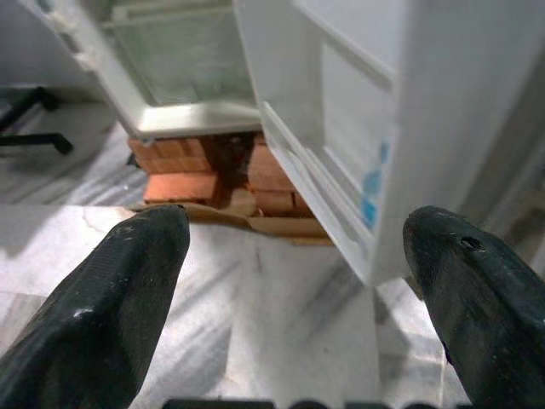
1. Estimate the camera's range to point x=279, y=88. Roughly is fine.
about 21 inches
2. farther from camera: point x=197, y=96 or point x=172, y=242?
point x=197, y=96
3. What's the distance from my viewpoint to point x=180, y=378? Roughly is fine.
about 29 inches
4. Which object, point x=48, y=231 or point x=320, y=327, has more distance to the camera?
point x=48, y=231
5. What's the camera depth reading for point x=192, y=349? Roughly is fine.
about 30 inches
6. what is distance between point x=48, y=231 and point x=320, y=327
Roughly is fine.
about 33 inches
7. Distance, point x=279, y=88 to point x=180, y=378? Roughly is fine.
about 25 inches
